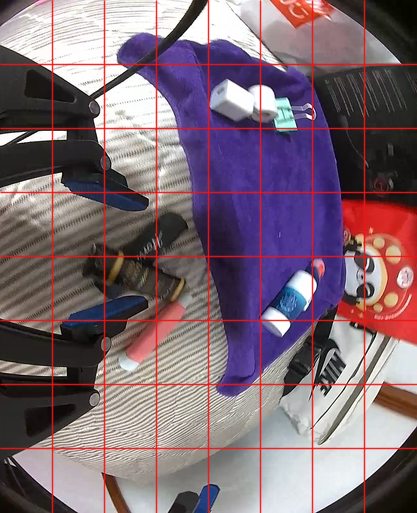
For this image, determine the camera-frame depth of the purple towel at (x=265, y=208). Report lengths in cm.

It's about 19.0 centimetres away.

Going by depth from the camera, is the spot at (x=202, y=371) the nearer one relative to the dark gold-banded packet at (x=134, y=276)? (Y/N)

N.

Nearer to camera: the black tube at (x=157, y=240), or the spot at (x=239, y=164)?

That's the black tube at (x=157, y=240).

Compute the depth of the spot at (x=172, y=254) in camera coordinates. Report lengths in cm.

Approximately 15.7 centimetres.

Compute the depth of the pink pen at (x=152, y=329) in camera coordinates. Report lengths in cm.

Roughly 15.1 centimetres.

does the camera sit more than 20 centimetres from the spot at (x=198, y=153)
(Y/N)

N.

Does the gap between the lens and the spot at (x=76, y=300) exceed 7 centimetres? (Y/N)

Y.

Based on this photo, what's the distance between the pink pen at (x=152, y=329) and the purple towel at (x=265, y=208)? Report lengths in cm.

Around 15.9 centimetres, point to point.

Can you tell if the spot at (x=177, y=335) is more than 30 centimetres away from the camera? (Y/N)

N.

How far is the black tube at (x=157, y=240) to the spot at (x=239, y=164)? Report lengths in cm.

They're about 10.3 centimetres apart.

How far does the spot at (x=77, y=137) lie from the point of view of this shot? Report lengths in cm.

It's 6.1 centimetres away.

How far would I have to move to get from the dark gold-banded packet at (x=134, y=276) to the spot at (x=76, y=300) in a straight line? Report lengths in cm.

It comes to 5.4 centimetres.

